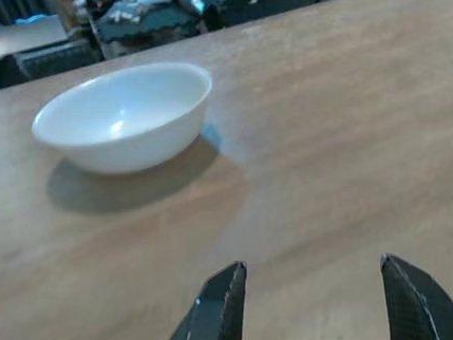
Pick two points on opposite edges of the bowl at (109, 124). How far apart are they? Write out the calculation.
Actual size ≈ 13.3 cm
Opposite edges: (39, 142), (208, 100)
Size in pixels = √((208 - 39)² + (142 - 100)²) = 174 px
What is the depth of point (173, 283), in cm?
25.7
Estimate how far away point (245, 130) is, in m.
0.393
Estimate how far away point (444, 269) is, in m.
0.234
